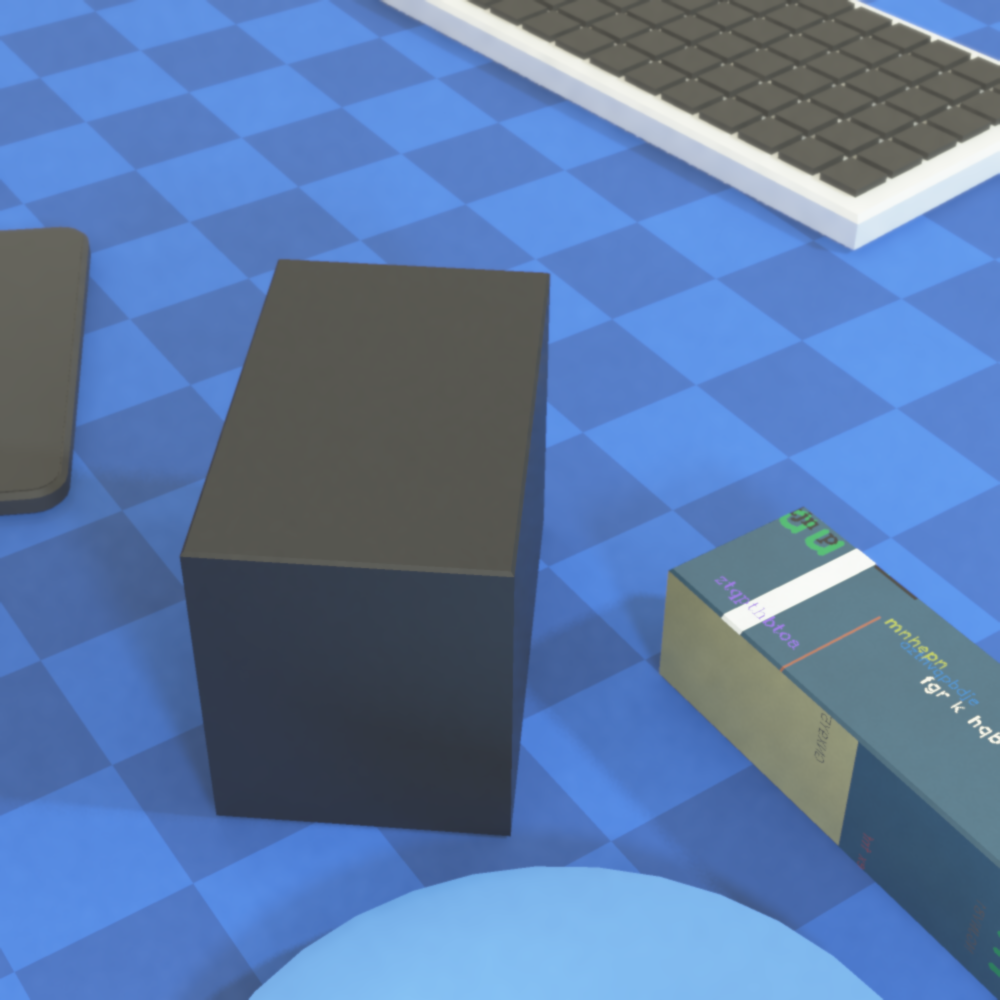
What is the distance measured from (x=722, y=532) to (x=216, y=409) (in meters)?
0.156

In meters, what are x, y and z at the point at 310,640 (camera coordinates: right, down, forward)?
(-0.040, 0.030, 0.386)

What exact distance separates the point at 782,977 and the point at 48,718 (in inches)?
7.44

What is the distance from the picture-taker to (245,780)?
0.417 metres

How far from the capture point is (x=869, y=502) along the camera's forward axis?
51.5 centimetres

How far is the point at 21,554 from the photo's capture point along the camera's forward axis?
49.6 cm

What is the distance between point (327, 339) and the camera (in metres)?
0.432

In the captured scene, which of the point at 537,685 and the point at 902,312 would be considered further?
the point at 902,312

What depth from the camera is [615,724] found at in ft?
1.474

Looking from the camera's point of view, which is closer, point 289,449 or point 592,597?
point 289,449

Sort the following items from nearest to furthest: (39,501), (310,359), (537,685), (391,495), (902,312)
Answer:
(391,495) < (310,359) < (537,685) < (39,501) < (902,312)

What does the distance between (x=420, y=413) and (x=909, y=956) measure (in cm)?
15.9

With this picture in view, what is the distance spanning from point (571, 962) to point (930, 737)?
0.091 m

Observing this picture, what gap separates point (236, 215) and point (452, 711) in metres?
0.287

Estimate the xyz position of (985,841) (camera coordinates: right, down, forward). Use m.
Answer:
(0.099, 0.070, 0.375)

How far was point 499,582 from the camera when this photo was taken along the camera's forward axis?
37.1 cm

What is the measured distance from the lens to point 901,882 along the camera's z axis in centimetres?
40.3

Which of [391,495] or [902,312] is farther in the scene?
[902,312]

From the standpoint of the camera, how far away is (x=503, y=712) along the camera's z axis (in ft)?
1.297

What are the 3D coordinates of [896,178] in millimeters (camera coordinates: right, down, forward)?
(135, -109, 626)

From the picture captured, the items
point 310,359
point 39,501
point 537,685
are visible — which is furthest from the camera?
point 39,501

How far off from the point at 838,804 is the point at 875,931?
0.029 metres

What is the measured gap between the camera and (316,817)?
0.423 meters
